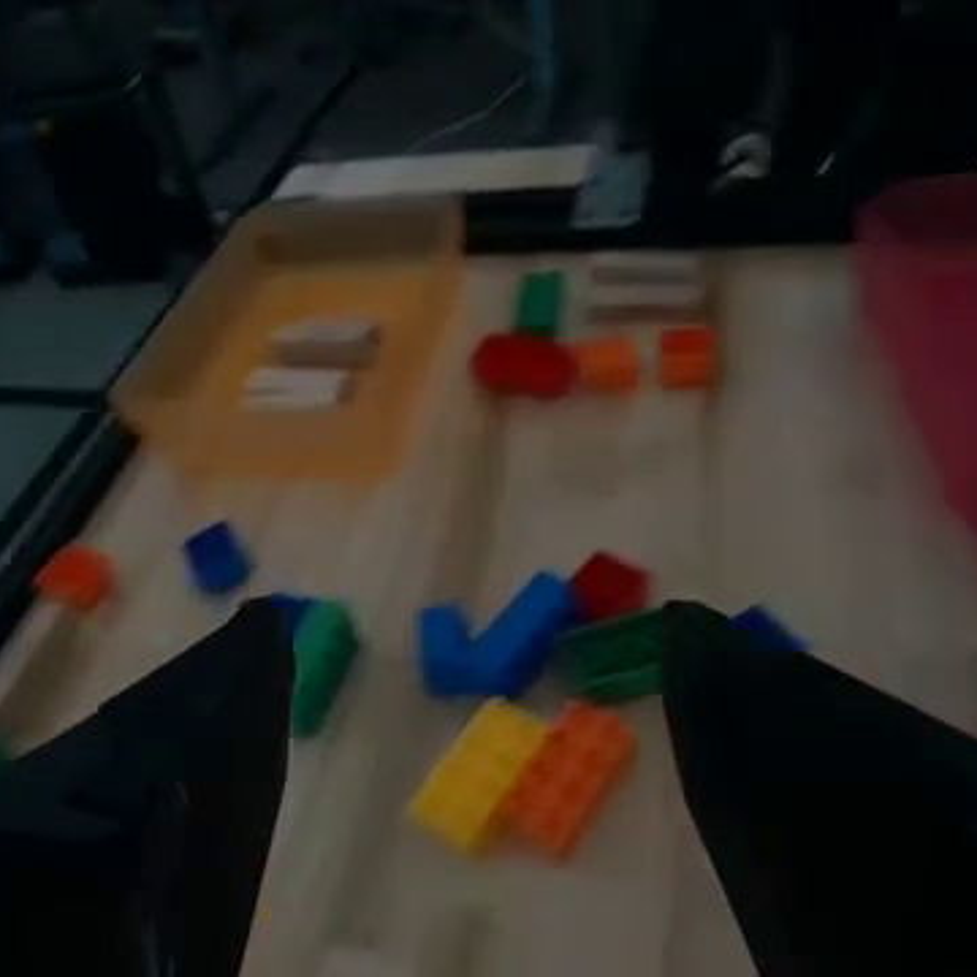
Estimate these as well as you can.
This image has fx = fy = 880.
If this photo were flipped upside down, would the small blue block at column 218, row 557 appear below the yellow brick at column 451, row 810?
Yes
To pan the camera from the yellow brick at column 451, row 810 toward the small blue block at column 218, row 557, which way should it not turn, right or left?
Right
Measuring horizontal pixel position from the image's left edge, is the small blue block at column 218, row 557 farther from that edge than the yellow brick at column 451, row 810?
No
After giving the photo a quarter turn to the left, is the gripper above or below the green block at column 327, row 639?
Above
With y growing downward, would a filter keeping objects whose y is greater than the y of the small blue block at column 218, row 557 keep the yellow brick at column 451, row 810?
Yes
